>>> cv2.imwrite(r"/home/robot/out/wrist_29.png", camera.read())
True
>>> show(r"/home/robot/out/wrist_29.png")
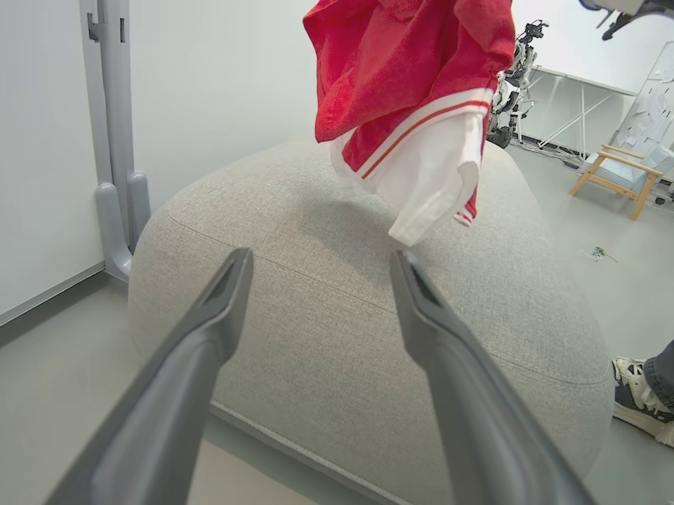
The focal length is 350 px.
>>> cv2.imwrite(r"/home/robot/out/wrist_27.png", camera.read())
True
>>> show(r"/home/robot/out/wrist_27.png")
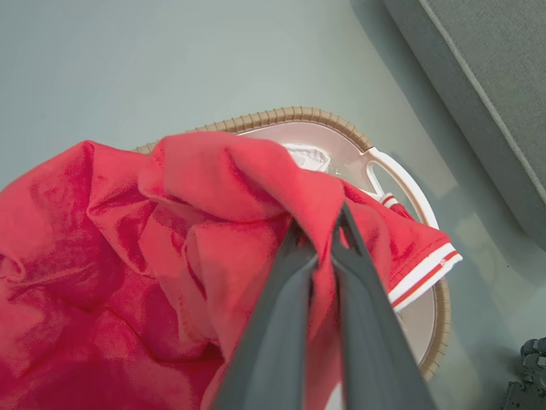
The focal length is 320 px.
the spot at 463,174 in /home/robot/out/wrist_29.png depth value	27.2 cm
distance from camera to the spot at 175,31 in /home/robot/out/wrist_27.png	40.0 cm
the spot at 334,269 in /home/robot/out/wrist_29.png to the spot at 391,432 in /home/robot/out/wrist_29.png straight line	16.5 cm
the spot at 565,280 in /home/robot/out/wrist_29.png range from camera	41.6 cm
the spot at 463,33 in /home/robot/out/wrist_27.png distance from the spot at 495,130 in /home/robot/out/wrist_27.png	11.9 cm
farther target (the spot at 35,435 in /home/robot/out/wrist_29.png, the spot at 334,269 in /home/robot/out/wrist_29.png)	the spot at 35,435 in /home/robot/out/wrist_29.png
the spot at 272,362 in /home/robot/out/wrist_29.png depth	34.9 cm
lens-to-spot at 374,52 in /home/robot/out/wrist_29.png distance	27.1 cm
